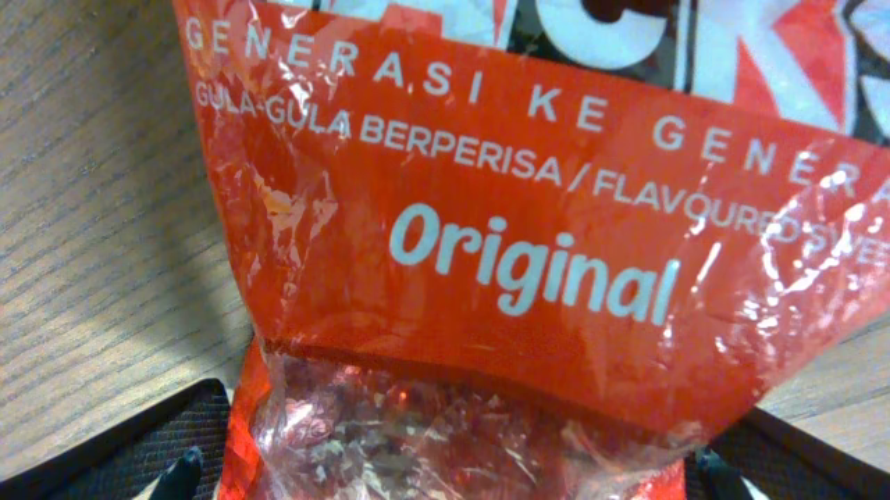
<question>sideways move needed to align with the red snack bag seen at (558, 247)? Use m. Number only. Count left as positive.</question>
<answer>-0.015</answer>
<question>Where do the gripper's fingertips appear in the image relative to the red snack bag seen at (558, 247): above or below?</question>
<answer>below</answer>
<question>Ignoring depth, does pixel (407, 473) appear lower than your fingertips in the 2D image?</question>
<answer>yes</answer>
